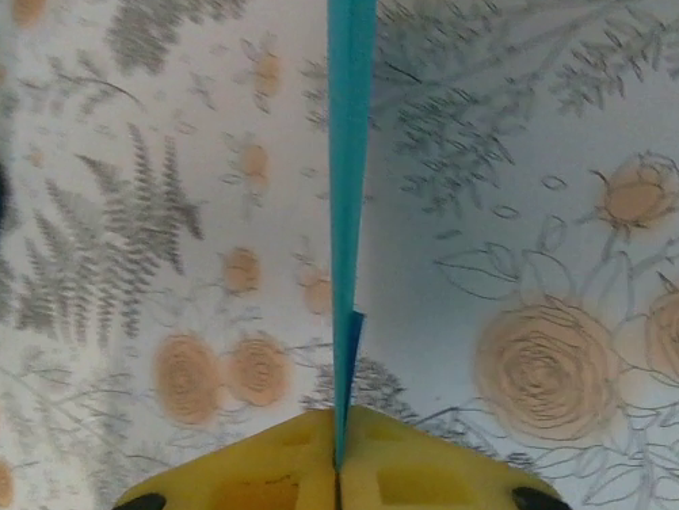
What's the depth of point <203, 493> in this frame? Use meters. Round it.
roughly 0.06 m
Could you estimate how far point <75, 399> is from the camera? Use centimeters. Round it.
roughly 27 cm
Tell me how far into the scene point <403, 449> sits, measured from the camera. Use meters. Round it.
roughly 0.07 m
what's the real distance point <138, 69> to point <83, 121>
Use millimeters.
roughly 48 mm
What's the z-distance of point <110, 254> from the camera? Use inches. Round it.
roughly 10 in
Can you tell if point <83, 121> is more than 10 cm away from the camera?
yes
